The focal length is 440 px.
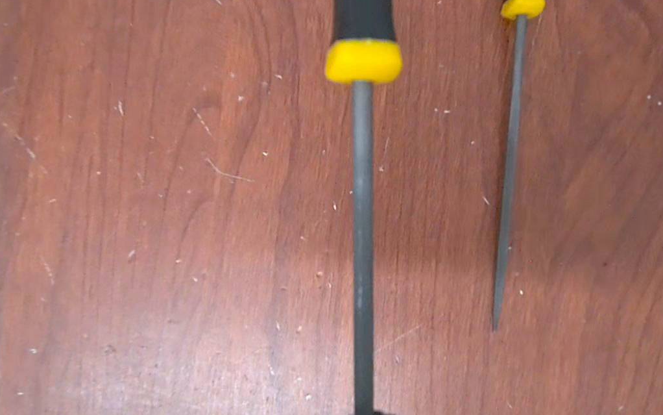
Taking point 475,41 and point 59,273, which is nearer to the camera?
point 475,41

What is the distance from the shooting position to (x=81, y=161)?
0.607ft

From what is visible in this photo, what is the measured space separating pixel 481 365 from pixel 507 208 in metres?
0.06

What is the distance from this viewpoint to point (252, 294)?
0.18 metres

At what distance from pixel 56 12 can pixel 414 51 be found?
142 mm

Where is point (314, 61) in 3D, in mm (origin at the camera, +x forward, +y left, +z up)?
(173, 6, 54)

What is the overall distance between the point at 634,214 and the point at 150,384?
20.9 centimetres

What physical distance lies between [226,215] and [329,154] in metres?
0.05

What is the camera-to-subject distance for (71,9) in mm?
181

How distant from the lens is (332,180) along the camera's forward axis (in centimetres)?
17.6

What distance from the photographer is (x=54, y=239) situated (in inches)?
7.41

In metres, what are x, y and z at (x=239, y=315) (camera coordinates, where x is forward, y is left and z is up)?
(0.183, 0.037, -0.041)

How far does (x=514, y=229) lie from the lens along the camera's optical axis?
0.17 meters

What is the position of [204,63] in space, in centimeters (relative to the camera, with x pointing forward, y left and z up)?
(17.8, 5.0, 5.3)

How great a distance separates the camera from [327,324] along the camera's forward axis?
18.0cm

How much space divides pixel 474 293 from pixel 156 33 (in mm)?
160

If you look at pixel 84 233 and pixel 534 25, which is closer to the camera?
pixel 534 25

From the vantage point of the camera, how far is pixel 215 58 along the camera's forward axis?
17.7 centimetres

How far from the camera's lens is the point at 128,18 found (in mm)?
179

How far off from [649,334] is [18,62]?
275 millimetres
